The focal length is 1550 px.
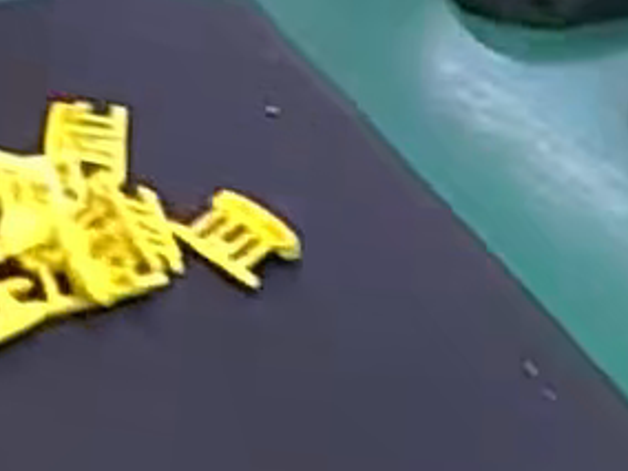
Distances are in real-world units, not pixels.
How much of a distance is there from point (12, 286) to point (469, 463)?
0.159m

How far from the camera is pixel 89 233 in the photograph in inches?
20.46

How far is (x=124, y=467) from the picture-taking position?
53.0 cm

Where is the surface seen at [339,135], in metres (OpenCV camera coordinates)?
(0.010, -0.037, 0.588)

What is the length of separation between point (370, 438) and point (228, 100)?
5.90 inches

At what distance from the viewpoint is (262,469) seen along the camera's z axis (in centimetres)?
53.1

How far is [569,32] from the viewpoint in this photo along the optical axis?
0.700 m

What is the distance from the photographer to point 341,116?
0.603m

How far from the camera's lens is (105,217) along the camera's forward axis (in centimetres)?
52.0

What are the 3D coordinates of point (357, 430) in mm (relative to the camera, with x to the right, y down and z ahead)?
(15, 66, 525)

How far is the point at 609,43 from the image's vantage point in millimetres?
683

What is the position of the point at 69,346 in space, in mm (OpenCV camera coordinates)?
(-77, 36, 516)

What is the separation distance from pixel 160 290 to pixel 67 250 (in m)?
0.032

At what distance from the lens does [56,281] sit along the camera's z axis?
0.511 m

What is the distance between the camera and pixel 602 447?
498 millimetres
